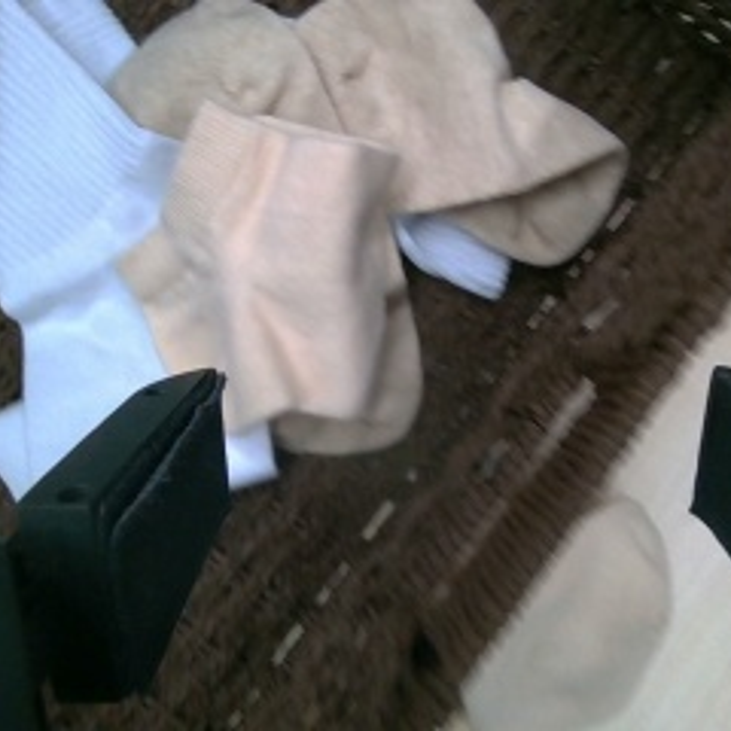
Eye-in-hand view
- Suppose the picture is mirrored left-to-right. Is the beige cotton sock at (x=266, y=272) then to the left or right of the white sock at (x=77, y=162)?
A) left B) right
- A
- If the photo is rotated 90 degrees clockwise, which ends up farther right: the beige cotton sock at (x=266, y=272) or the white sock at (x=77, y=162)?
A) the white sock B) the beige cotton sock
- A
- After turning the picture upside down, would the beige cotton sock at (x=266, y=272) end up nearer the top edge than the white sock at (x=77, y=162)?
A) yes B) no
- A
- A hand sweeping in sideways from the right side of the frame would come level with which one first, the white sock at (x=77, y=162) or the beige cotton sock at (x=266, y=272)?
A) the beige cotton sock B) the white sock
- A
